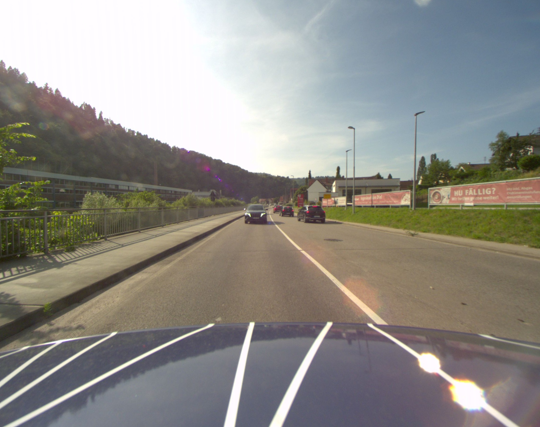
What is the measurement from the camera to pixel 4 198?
600 centimetres

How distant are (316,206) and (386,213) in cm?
495

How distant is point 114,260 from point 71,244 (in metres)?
2.35

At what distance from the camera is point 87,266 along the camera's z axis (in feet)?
17.2

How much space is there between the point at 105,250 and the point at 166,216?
23.0ft

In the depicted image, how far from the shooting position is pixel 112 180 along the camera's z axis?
74759 millimetres

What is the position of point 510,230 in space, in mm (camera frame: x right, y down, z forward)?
(8065, 573, 8486)

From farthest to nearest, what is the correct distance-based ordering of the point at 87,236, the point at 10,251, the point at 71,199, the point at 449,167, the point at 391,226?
the point at 449,167 → the point at 71,199 → the point at 391,226 → the point at 87,236 → the point at 10,251

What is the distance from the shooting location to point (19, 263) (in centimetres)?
516

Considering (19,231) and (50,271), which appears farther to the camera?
(19,231)

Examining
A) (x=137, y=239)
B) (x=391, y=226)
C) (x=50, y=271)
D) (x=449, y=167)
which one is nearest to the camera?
(x=50, y=271)

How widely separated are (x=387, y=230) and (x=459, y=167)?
80.1m

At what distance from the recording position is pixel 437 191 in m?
13.8

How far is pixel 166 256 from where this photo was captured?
6953 millimetres

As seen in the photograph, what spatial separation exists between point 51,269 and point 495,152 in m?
77.8

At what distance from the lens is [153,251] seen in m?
7.17

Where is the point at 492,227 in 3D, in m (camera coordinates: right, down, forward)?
(8.05, 0.49, 9.10)

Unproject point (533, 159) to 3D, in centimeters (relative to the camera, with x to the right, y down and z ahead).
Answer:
(5208, -1084, 4987)

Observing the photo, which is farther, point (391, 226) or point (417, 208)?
point (417, 208)

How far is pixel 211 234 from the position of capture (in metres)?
12.6

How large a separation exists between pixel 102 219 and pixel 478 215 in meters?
14.9

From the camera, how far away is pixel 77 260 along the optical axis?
5678 millimetres

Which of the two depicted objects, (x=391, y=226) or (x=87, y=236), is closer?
(x=87, y=236)
